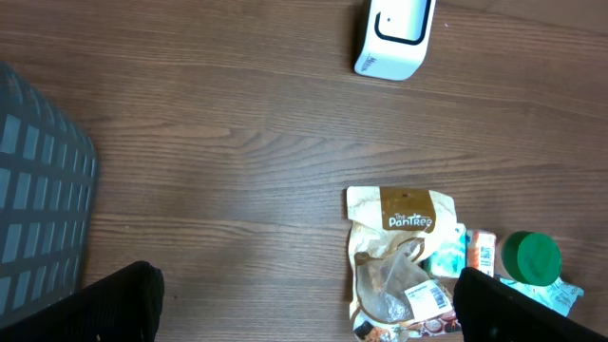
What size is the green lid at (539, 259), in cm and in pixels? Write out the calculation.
Physical span ≈ 7.4 cm
Endpoints: (502, 255), (562, 262)
Span in the image = sqrt((562 - 502)^2 + (262 - 255)^2) = 60 px
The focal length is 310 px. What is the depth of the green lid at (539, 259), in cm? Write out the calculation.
Distance from the camera = focal length * physical span / span in the image = 310 * 7.4 / 60 = 38.2 cm
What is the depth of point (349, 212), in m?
0.417
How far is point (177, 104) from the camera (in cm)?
41.3
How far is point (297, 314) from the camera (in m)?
0.400
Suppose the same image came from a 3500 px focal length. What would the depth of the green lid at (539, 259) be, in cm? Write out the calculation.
Distance from the camera = focal length * physical span / span in the image = 3500 * 7.4 / 60 = 431.7 cm
